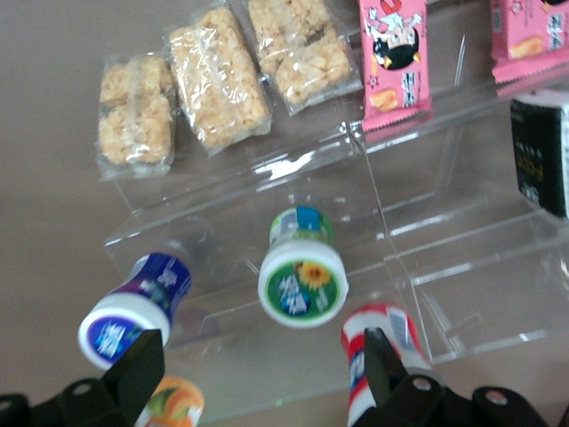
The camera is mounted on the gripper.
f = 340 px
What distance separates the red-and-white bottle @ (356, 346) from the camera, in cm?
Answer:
21 centimeters
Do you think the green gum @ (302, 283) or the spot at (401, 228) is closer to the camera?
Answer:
The green gum @ (302, 283)
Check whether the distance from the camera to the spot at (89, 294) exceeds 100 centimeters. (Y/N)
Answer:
N
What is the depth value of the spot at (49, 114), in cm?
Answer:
34 centimeters
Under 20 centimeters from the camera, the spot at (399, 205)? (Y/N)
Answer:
N
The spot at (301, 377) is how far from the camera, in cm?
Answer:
27 centimeters
